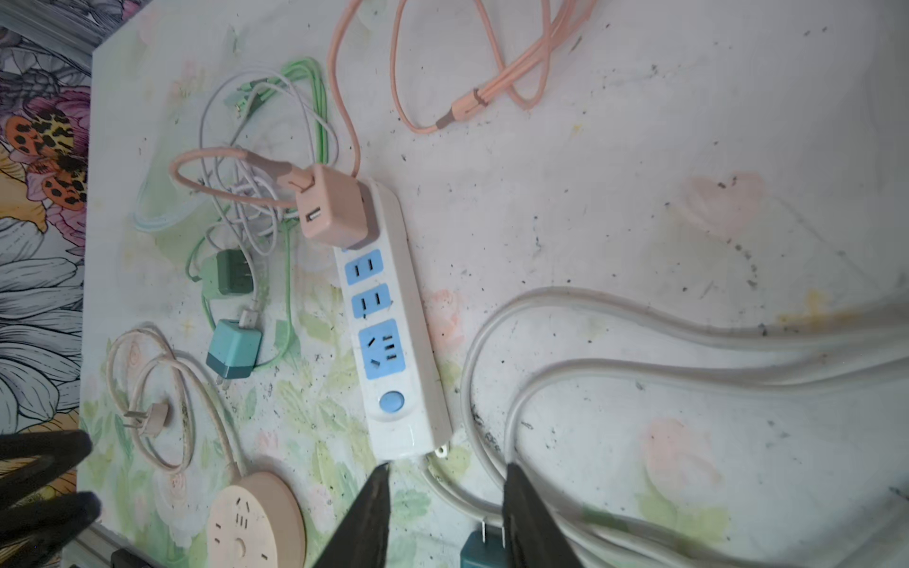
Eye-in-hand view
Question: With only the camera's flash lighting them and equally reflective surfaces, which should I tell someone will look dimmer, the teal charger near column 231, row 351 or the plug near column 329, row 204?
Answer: The teal charger.

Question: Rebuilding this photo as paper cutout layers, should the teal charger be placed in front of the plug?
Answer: No.

